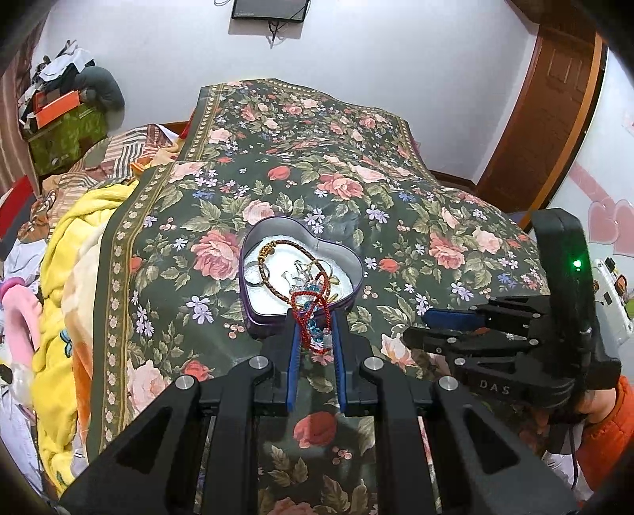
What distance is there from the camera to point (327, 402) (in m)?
0.142

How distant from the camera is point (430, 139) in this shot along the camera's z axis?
166.2cm

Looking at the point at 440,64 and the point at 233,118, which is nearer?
the point at 233,118

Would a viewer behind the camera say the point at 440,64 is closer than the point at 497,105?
Yes

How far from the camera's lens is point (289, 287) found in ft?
0.597

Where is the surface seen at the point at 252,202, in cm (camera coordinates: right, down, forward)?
(-7.3, -5.9, 25.9)

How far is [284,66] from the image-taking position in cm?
112.0

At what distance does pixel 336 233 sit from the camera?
259 millimetres

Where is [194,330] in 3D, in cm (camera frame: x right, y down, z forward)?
(-9.1, 5.5, 15.7)

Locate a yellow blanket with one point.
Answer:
(67,285)

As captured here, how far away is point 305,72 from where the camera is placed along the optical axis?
1.175 meters

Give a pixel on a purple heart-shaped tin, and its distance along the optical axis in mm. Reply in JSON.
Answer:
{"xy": [253, 313], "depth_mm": 150}

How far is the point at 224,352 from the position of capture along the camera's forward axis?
0.152 m

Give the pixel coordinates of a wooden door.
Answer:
(546, 119)

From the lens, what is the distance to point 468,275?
0.838ft

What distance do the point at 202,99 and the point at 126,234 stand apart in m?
0.528

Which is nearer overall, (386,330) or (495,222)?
(386,330)

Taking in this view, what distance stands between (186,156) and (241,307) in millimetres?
411

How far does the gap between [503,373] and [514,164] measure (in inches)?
86.96

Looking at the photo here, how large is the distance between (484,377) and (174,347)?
207 millimetres
